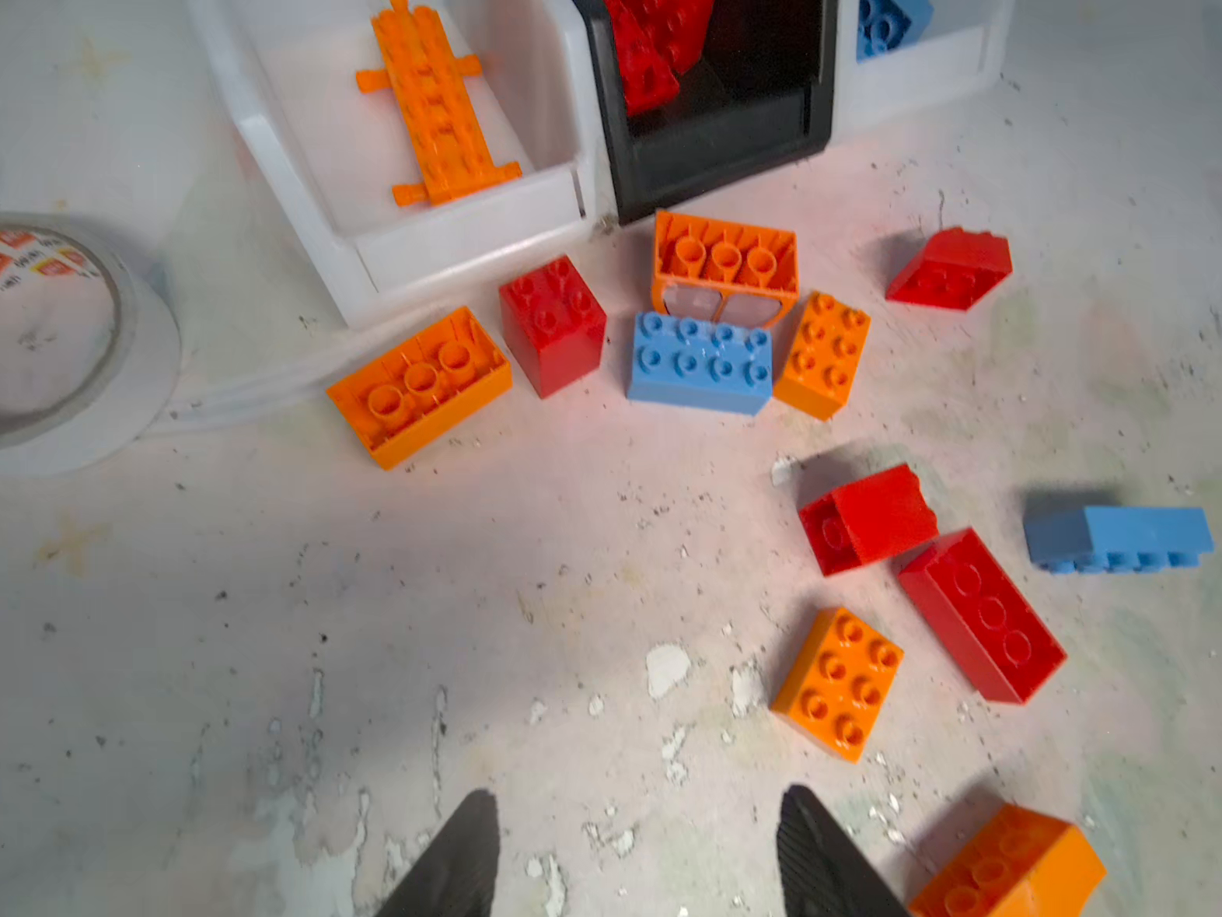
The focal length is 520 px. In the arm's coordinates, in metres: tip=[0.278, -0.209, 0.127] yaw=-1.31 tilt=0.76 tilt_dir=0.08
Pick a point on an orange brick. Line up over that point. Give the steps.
Orange brick: pixel (838, 683)
Spot straight below the gripper: (588, 722)
Gap right in the image ≈ 0.098 m
Gap up in the image ≈ 0.013 m
Image right, in the arm's axes = (cos(yaw), sin(yaw)) = (cos(-1.31), sin(-1.31)) = (0.258, -0.966)
Image up, in the arm's axes = (-sin(yaw), cos(yaw)) = (0.966, 0.258)
Move = gap right × image right + gap up × image up = 0.098 × (0.258, -0.966) + 0.013 × (0.966, 0.258) = (0.038, -0.091) m
New position = tip + move = (0.278, -0.209) + (0.038, -0.091) = (0.316, -0.300) m
Distance to move = √(0.038² + (-0.091)²) = 0.099 m
Already lined up (within 0.02 m)? 0.099 ≥ 0.02, so no
